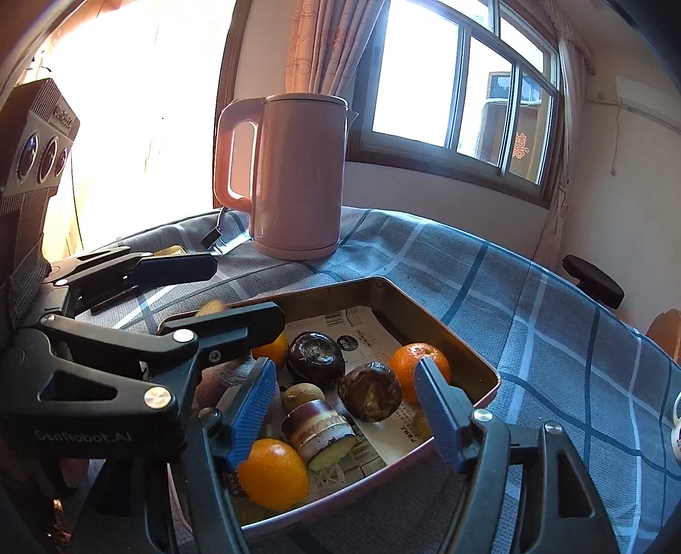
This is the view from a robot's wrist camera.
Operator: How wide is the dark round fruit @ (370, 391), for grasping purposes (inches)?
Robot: Approximately 1.5 inches.
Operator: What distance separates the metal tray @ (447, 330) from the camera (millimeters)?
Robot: 186 millimeters.
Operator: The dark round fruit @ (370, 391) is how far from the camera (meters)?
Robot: Maybe 0.155 meters.
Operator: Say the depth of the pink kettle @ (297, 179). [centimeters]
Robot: Approximately 31.5 centimeters.
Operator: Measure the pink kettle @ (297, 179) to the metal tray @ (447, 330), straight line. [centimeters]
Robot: Estimated: 25.8 centimeters.
